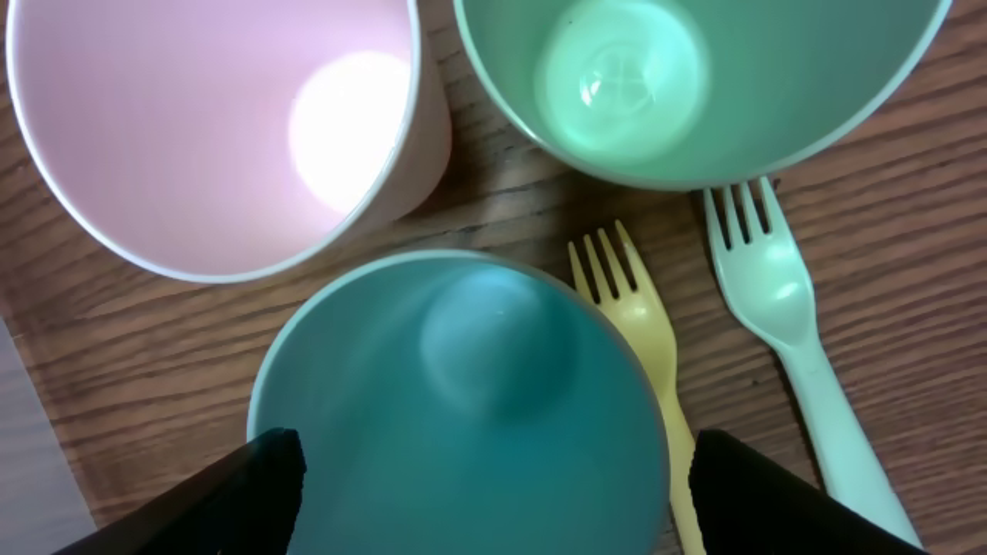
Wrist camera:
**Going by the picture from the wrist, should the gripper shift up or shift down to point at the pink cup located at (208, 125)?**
up

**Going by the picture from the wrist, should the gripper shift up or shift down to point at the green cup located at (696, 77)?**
up

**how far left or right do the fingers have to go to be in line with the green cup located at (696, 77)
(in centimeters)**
right by 6.4 cm

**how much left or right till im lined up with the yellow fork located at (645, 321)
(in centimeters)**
right by 5.0 cm

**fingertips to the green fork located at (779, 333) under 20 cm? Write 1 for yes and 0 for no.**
1

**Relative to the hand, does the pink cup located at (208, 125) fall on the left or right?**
left

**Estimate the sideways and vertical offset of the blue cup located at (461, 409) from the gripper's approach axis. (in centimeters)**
left by 0.9 cm, down by 3.6 cm

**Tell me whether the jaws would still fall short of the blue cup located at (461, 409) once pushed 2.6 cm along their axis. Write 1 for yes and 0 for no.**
1

